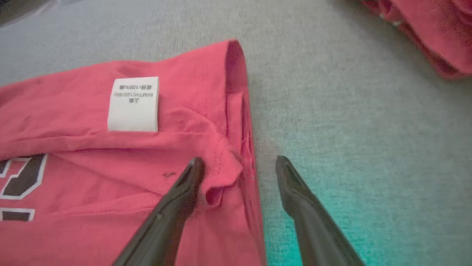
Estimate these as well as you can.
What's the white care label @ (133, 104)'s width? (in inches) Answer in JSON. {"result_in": 1.1}
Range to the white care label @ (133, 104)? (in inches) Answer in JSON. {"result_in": 3.9}
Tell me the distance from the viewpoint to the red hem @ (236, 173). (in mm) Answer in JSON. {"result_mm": 88}
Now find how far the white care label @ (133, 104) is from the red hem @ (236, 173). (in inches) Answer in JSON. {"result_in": 2.7}
